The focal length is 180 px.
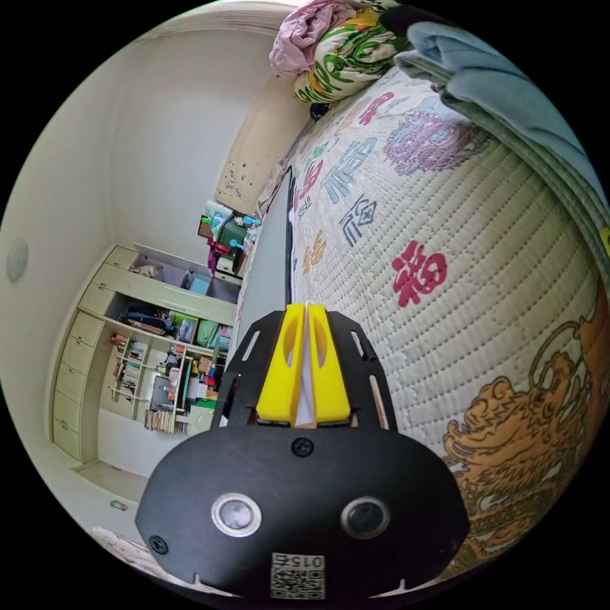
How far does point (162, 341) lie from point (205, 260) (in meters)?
1.774

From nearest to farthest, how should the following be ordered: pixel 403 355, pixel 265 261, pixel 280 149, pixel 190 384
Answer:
1. pixel 403 355
2. pixel 265 261
3. pixel 280 149
4. pixel 190 384

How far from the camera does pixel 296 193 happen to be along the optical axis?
69.1 cm

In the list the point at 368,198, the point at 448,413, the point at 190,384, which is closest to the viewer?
the point at 448,413

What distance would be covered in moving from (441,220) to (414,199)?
0.174 feet

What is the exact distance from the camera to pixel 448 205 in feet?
0.410

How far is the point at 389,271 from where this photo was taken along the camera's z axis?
0.185m

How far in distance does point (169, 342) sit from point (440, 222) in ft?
12.136

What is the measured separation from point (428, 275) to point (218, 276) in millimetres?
3302

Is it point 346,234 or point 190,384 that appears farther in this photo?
point 190,384

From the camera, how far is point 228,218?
2.373m

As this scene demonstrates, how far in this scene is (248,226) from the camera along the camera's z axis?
2.489 metres

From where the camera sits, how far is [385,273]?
190 mm

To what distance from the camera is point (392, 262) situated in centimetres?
18.4

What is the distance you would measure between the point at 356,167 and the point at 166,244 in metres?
3.902

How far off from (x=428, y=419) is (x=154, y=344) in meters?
4.117

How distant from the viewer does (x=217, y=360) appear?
2981mm

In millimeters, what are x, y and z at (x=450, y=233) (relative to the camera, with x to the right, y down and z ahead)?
(131, -71, 124)

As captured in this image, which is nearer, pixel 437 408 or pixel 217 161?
pixel 437 408

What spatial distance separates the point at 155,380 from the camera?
261.0 centimetres

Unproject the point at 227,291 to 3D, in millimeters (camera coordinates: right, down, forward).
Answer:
(-1836, -451, 3963)

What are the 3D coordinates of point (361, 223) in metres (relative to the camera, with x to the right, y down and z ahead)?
(0.083, -0.134, 0.249)
